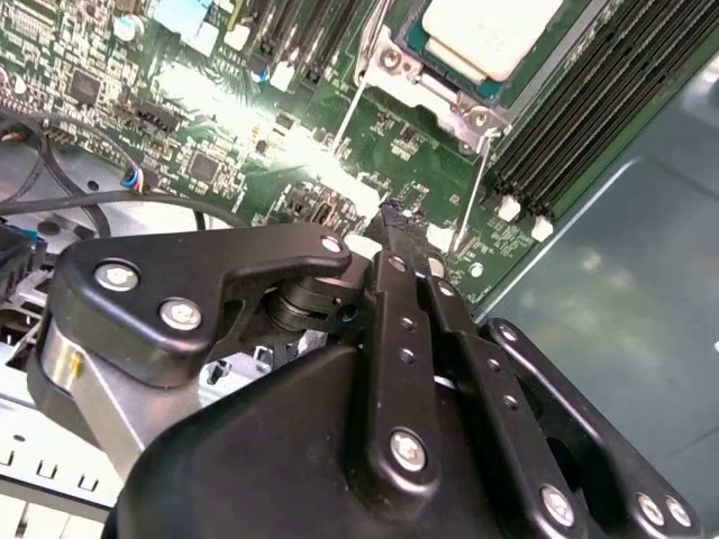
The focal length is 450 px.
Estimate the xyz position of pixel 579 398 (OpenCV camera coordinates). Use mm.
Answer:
(53, 31, 106)

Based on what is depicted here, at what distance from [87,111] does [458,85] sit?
6.47 inches

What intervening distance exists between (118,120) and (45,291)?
0.297 feet

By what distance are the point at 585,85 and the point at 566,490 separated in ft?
0.577

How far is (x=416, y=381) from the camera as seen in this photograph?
0.077m

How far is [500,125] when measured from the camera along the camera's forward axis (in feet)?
0.642

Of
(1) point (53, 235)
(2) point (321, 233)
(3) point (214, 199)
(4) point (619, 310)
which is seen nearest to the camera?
(2) point (321, 233)

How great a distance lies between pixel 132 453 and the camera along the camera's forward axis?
6.3 centimetres

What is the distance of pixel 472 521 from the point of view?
0.065 m

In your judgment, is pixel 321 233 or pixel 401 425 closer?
pixel 401 425

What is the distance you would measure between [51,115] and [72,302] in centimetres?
17.8

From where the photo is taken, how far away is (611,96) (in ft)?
0.622

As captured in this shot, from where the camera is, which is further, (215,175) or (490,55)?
(215,175)

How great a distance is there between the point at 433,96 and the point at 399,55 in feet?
0.072

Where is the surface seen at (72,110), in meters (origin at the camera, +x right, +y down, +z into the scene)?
(-0.128, -0.070, 0.198)

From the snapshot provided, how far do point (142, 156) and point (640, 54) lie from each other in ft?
0.731

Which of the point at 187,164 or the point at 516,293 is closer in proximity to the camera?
the point at 187,164

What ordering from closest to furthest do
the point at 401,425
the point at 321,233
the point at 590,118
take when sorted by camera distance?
1. the point at 401,425
2. the point at 321,233
3. the point at 590,118

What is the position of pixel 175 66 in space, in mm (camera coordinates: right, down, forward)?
(-77, -85, 188)

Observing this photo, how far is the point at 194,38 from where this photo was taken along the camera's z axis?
0.182m

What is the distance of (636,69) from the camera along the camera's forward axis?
0.184m

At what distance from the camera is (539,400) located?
10.6 centimetres

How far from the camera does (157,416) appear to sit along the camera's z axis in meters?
0.066
